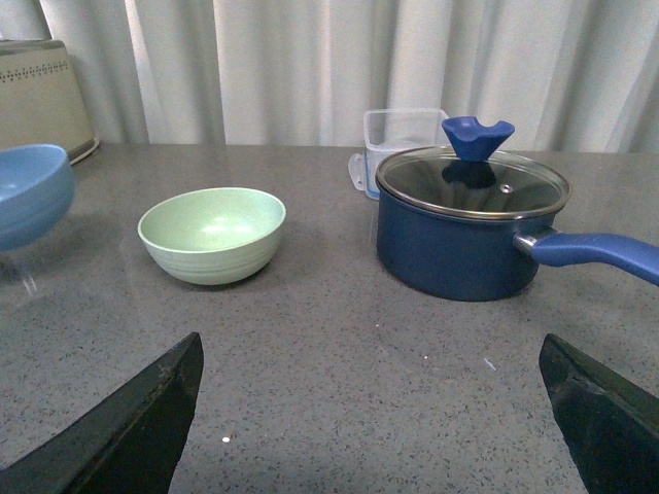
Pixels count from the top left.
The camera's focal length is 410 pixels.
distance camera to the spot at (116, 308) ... 35.7 cm
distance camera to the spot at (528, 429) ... 25.4 cm
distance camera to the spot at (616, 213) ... 52.6 cm
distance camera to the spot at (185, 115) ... 76.1 cm
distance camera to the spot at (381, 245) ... 40.7 cm
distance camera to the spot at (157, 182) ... 61.6 cm
